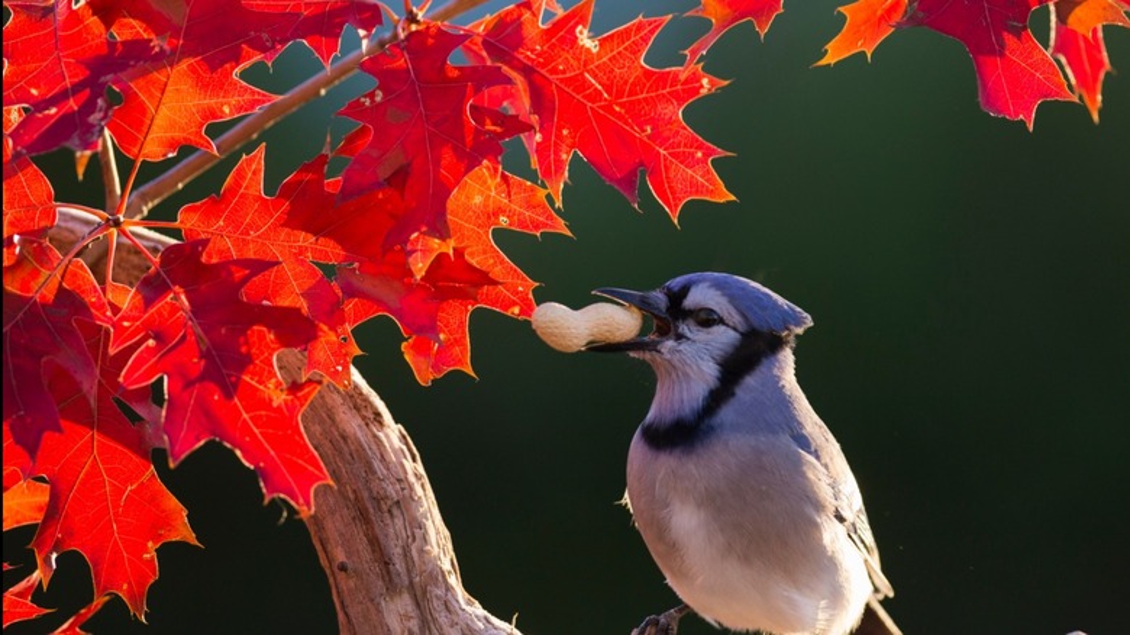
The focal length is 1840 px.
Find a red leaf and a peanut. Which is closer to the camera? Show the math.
Red leaf: at (105, 486), depth ≈ 49.4 cm
Peanut: at (586, 325), depth ≈ 58.0 cm
Depths: 49.4 < 58.0
Closer: red leaf
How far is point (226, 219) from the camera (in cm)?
49.0
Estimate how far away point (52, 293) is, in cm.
45.9
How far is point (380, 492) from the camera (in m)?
0.57
